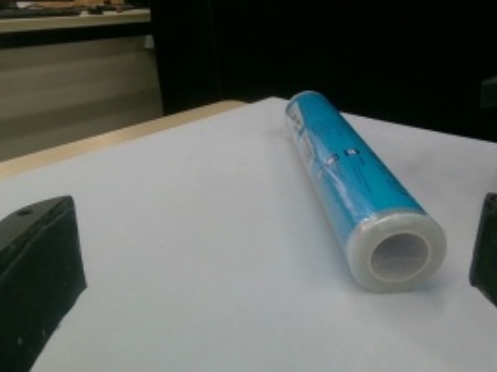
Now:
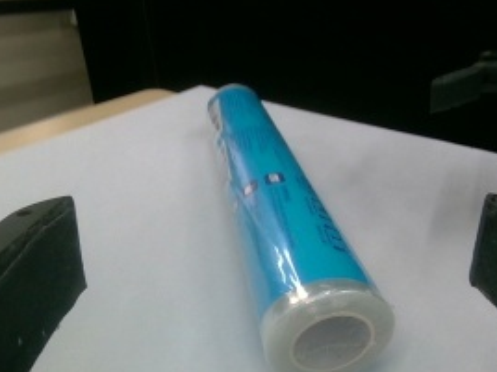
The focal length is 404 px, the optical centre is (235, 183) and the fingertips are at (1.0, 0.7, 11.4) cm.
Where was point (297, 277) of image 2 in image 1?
[371, 207]
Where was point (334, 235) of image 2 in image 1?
[400, 187]
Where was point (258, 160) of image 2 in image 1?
[337, 140]
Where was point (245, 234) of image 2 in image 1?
[329, 190]
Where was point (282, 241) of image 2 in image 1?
[360, 189]
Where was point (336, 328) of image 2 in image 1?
[402, 245]
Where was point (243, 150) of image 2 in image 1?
[323, 135]
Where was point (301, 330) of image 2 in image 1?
[376, 244]
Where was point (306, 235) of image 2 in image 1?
[379, 185]
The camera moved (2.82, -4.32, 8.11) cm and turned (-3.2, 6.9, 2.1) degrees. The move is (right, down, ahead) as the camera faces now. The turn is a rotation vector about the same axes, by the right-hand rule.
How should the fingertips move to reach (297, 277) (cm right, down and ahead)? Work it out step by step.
In image 1: (371, 207)
Lens distortion: small
Without the rotation = (371, 207) rotated by (3.2, -6.9, -2.1) degrees = (319, 180)
Parallax in y = 180 - 277 = -97 px
Pixels from centre = 180 - 183 = -3 px
Depth = (focal length · move down - pixels from centre · move ahead) / parallax = (404 · (-4.32) - (-3) · 8.11) / (-97) = (-1745.28 - (-24.33)) / (-97) = -1720.95 / (-97) = 17.7 cm
Right of the camera = (x - centre x) · depth / focal length = (297 - 235) · 17.7 / 404 = 2.7 cm
Down from the camera = (y - centre y) · depth / focal length = (277 - 183) · 17.7 / 404 = 4.1 cm
From the fingertips = (right, down, depth) - fingertips = (2.7, 4.1, 17.7) - (1.0, 0.7, 11.4) = (1.7, 3.4, 6.3) cm
Between the fingers? no
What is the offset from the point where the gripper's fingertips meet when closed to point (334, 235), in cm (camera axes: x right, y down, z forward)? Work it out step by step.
In image 1: (400, 187)
Lens distortion: small
Without the rotation = (400, 187) rotated by (3.2, -6.9, -2.1) degrees = (345, 160)
Parallax in y = 160 - 235 = -75 px
Pixels from centre = 160 - 183 = -23 px
Depth = (focal length · move down - pixels from centre · move ahead) / parallax = (404 · (-4.32) - (-23) · 8.11) / (-75) = (-1745.28 - (-186.53)) / (-75) = -1558.75 / (-75) = 20.8 cm
Right of the camera = (x - centre x) · depth / focal length = (334 - 235) · 20.8 / 404 = 5.1 cm
Down from the camera = (y - centre y) · depth / focal length = (235 - 183) · 20.8 / 404 = 2.7 cm
From the fingertips = (right, down, depth) - fingertips = (5.1, 2.7, 20.8) - (1.0, 0.7, 11.4) = (4.1, 2.0, 9.4) cm
Between the fingers? no
